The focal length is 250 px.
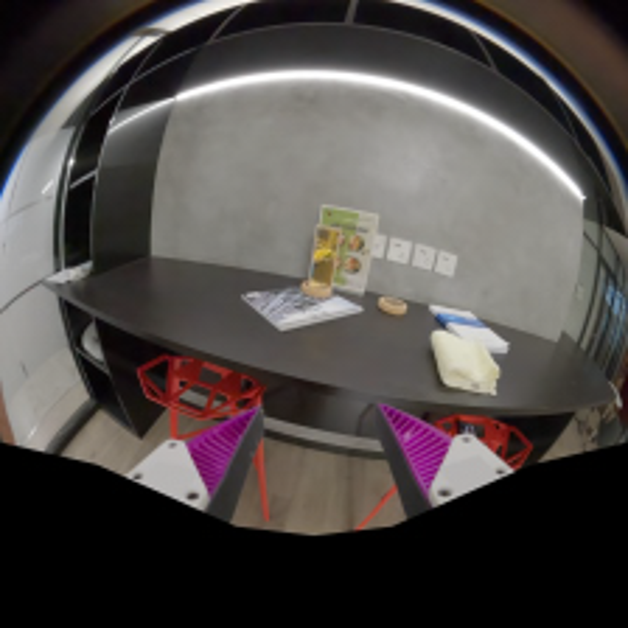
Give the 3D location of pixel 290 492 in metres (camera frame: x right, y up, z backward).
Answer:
(-0.128, -0.939, -1.030)

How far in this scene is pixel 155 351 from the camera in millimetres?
1214

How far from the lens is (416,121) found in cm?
68.4

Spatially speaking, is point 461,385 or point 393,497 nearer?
point 461,385

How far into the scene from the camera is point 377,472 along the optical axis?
120.8 cm

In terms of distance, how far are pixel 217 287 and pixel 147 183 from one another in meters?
0.768

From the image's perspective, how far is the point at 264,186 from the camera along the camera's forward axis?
88.4cm

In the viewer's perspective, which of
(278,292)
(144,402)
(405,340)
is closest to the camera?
(405,340)

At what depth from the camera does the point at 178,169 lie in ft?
2.935

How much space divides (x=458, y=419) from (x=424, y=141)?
1.093 meters

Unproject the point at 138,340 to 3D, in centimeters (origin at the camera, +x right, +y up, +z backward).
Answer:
(-94.1, -14.6, -105.9)

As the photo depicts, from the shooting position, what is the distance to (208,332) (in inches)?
20.42

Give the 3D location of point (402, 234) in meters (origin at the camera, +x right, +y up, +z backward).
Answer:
(0.337, 0.304, -0.867)

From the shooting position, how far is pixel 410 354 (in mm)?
559

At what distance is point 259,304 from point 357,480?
3.803 ft

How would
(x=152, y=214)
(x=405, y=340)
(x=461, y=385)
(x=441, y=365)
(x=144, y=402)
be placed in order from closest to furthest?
1. (x=461, y=385)
2. (x=441, y=365)
3. (x=405, y=340)
4. (x=152, y=214)
5. (x=144, y=402)

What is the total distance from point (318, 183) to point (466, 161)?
25.13 inches

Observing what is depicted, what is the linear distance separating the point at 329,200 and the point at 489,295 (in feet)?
2.612

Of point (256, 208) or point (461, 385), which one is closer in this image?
point (461, 385)

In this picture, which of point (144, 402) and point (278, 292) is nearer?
point (278, 292)

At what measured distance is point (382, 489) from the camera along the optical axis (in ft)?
3.589

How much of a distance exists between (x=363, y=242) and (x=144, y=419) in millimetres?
1516

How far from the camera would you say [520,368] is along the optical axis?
54.1cm
